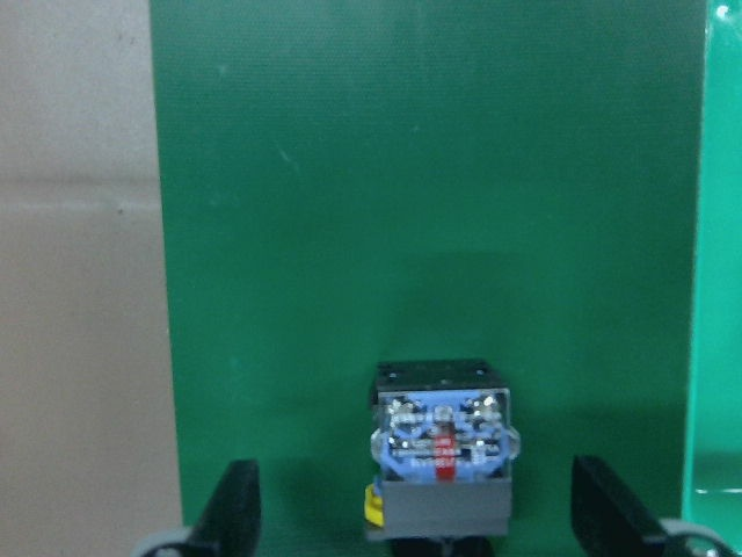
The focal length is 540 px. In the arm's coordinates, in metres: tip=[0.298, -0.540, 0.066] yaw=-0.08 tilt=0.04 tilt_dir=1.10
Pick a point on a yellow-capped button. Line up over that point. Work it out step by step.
Yellow-capped button: pixel (373, 506)
Where the gripper would land: (413, 472)
Gap right in the picture ≈ -0.012 m
Gap up in the picture ≈ -0.004 m
Picture right, in the arm's axes = (cos(yaw), sin(yaw)) = (cos(-0.08), sin(-0.08)) = (0.997, -0.080)
Picture up, in the arm's axes = (-sin(yaw), cos(yaw)) = (0.080, 0.997)
Move = gap right × picture right + gap up × picture up = -0.012 × (0.997, -0.080) + (-0.004) × (0.080, 0.997) = (-0.012, -0.003) m
Target = tip + move = (0.298, -0.540) + (-0.012, -0.003) = (0.286, -0.543) m
Length of the move = √((-0.012)² + (-0.003)²) = 0.012 m
Lined up to begin with (within 0.02 m)? 0.012 < 0.02, so yes
